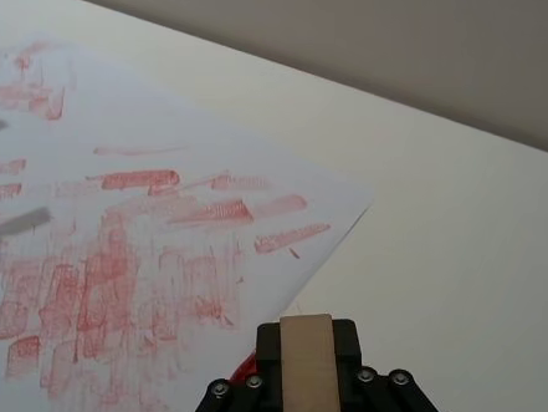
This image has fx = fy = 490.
Tell me which of the stamp located at (x=307, y=376) and the spot at (x=193, y=349) sits nearer to the lens.
Answer:
The stamp located at (x=307, y=376).
Tell me which of the spot at (x=515, y=323) and the spot at (x=416, y=233) sits nearer to the lens.
Answer:
The spot at (x=515, y=323).
Tell me which of the spot at (x=100, y=115) and the spot at (x=280, y=298) sits nearer to the lens.
Answer:
The spot at (x=280, y=298).
Tell me which of the spot at (x=185, y=357) and the spot at (x=254, y=86) sits nearer to the lens.
Answer:
The spot at (x=185, y=357).
